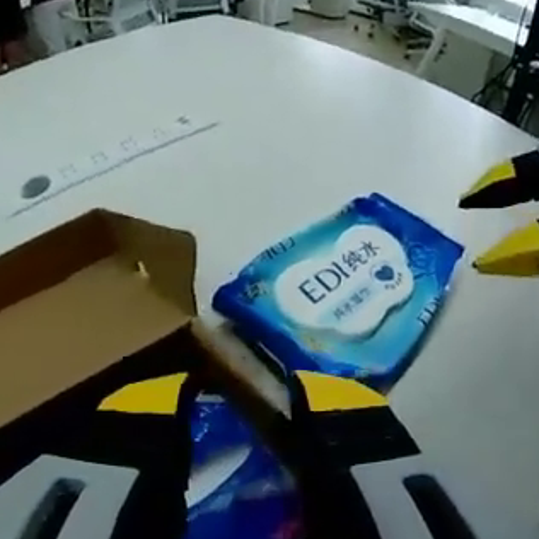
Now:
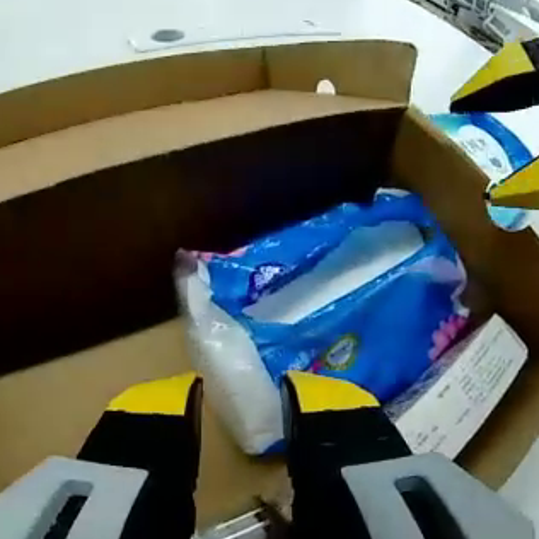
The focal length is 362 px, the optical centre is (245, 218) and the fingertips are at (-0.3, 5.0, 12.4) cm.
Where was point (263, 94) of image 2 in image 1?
[101, 271]
